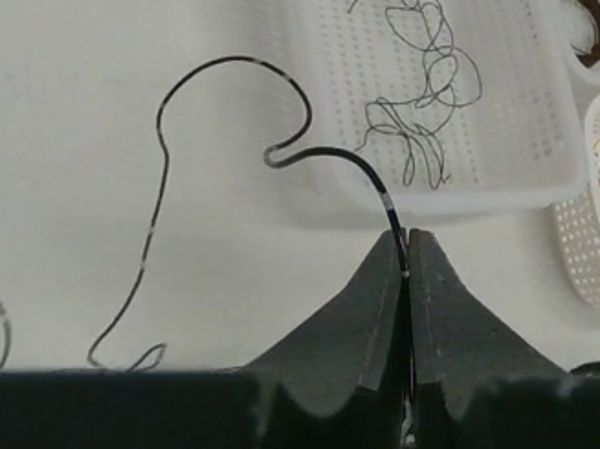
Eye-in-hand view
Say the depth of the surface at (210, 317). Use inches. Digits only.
21.8

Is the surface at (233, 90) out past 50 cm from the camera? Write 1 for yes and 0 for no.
1

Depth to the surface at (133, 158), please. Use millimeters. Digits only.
560

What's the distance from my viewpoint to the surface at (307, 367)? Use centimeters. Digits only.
7.9

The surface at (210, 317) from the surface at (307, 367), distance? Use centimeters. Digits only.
48.2

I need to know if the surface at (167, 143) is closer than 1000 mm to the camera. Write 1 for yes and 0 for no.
1

